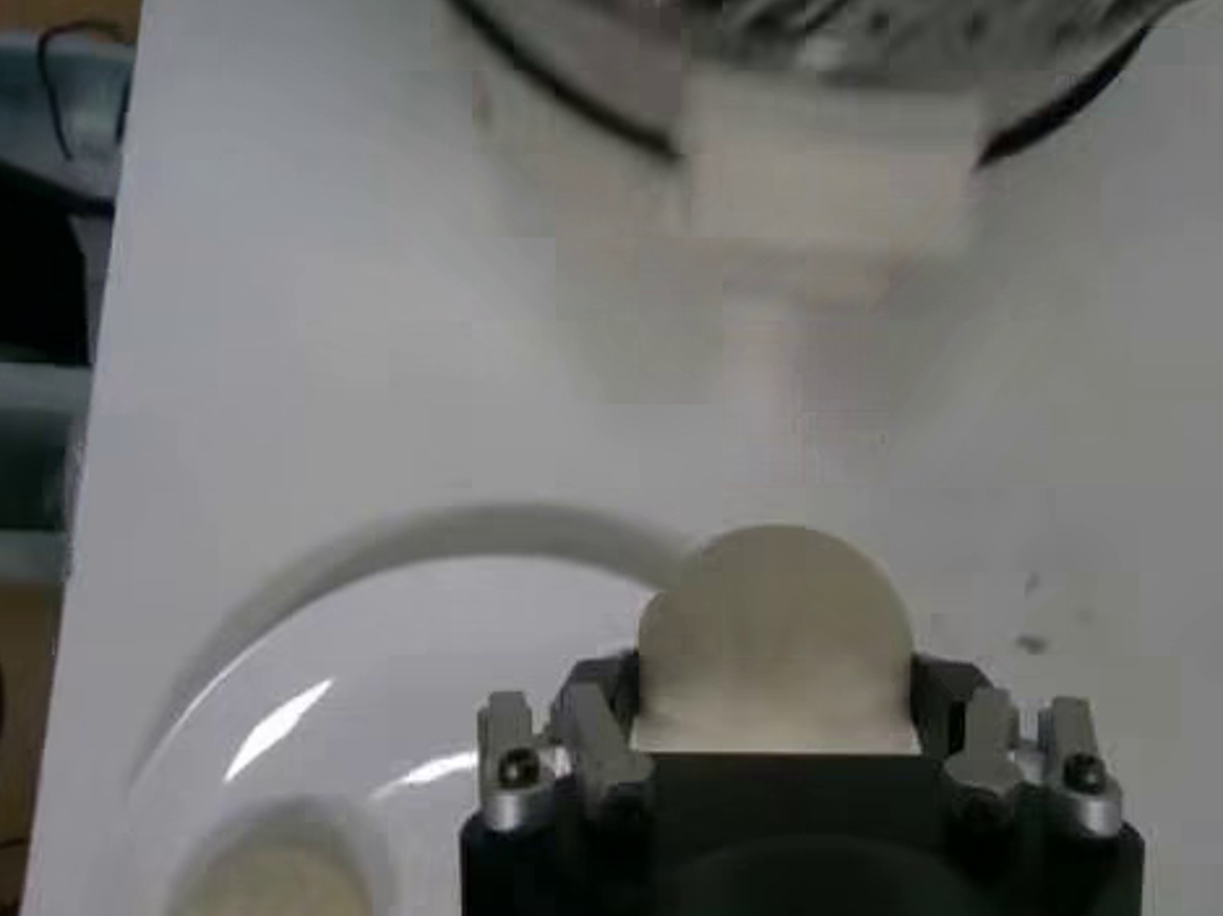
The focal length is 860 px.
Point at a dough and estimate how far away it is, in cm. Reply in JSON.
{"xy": [778, 638], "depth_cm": 22.3}
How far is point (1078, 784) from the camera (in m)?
0.150
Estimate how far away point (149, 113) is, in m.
0.403
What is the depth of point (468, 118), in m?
0.420
